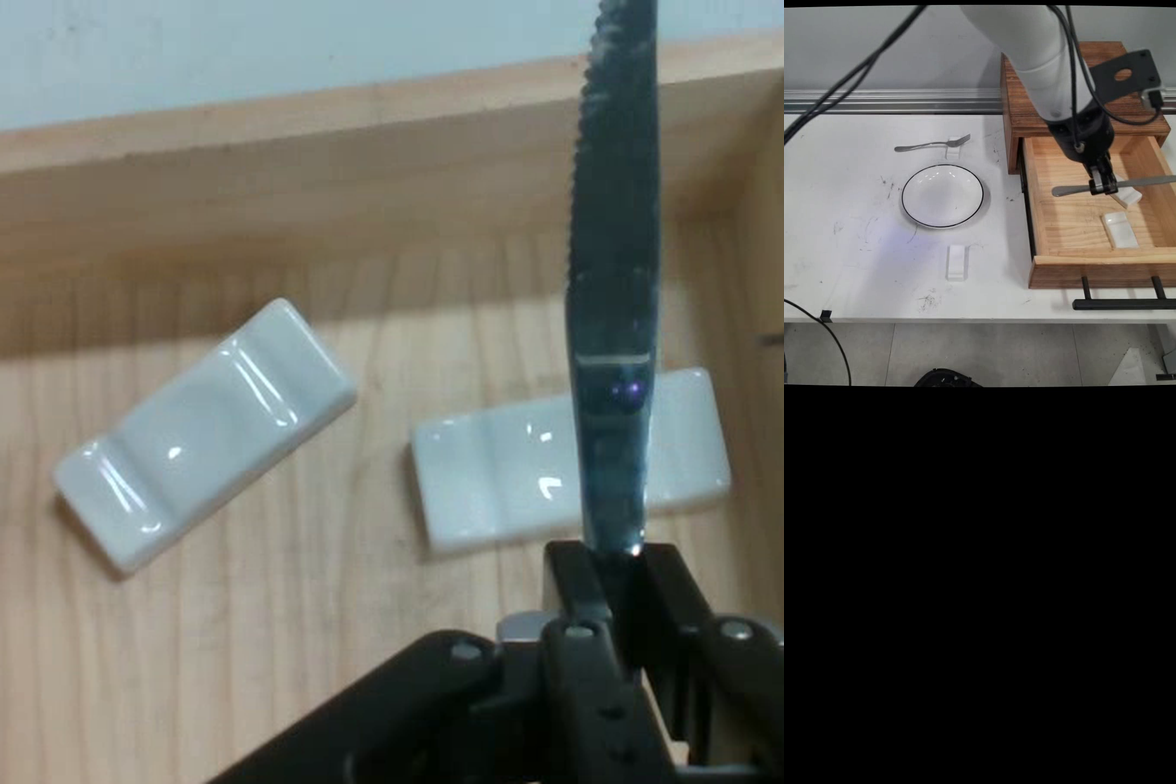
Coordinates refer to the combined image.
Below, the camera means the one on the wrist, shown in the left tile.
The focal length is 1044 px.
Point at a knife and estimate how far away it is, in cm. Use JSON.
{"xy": [613, 260], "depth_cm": 16.2}
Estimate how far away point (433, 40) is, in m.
0.456
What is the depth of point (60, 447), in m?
0.407
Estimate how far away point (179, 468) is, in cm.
38.0
